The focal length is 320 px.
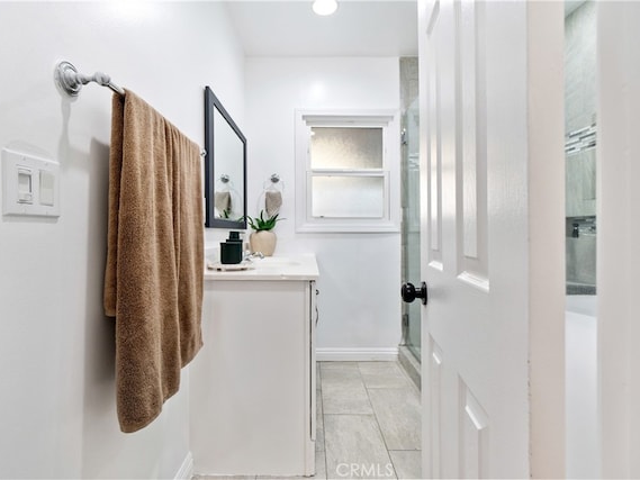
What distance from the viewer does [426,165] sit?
3.02 feet

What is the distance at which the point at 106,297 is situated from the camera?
29.3 inches

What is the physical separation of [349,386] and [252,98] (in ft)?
7.67

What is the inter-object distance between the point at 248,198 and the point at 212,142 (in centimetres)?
95

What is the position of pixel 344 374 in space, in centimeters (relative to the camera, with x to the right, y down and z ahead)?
(18, 101, 241)

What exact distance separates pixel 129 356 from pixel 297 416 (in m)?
0.91

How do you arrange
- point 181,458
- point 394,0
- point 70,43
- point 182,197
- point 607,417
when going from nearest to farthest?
point 607,417
point 70,43
point 182,197
point 181,458
point 394,0

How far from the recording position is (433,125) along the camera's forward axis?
834 mm

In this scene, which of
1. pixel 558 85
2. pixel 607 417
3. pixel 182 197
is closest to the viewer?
pixel 607 417

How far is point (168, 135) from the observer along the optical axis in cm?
94

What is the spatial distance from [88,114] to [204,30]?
3.68ft

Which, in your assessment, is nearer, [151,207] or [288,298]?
[151,207]

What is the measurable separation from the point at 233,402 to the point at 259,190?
168 cm

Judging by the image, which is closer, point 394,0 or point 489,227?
point 489,227

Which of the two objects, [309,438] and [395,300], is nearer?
[309,438]

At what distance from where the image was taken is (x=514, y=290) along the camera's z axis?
0.40 meters

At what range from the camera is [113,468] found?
0.83m

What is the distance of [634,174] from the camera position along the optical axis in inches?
9.8

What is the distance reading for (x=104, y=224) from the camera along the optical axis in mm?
784

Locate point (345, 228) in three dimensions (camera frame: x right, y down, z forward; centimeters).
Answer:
(21, -9, 268)

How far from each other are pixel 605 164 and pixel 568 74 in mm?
216

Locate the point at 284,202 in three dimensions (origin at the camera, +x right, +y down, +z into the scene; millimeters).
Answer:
(-304, -309, 2655)

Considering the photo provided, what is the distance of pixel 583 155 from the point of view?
414mm
